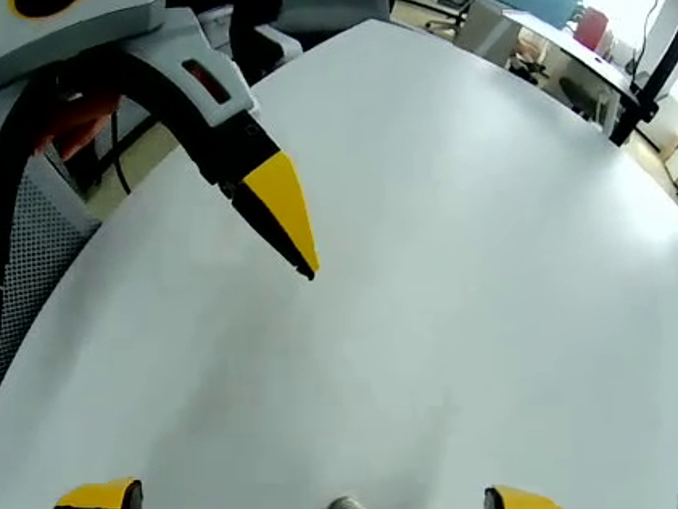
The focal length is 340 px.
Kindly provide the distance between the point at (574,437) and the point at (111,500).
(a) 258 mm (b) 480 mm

a

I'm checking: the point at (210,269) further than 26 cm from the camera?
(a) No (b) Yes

a

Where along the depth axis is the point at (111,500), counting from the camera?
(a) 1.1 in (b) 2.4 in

b

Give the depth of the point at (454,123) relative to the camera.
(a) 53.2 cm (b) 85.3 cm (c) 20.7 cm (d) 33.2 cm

d

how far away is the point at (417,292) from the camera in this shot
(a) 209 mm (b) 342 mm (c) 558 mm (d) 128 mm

a

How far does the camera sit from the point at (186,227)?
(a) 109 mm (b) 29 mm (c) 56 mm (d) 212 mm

d

